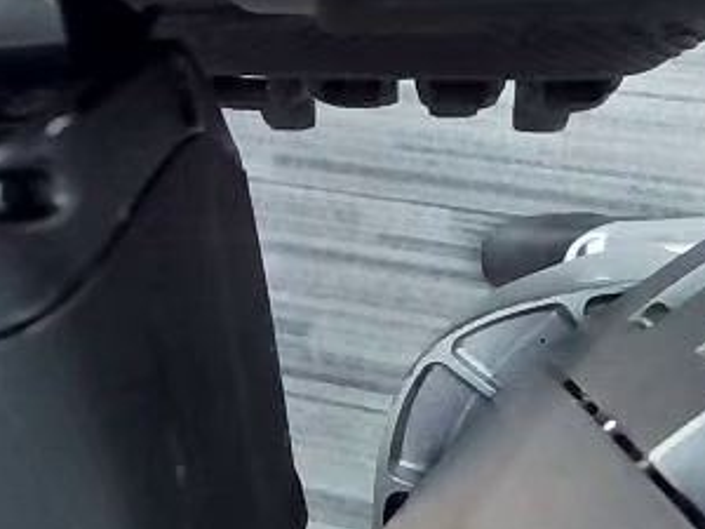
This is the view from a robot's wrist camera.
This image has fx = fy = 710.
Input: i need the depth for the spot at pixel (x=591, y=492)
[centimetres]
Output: That's 8.4 cm.
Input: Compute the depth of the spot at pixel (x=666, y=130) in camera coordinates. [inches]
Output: The spot at pixel (x=666, y=130) sits about 23.2 in away.
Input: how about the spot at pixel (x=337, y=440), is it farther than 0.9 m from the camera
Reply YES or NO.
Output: NO
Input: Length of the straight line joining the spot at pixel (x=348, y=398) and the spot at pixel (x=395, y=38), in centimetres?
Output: Roughly 56.6 cm.
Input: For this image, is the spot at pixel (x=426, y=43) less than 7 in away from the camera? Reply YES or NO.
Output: YES
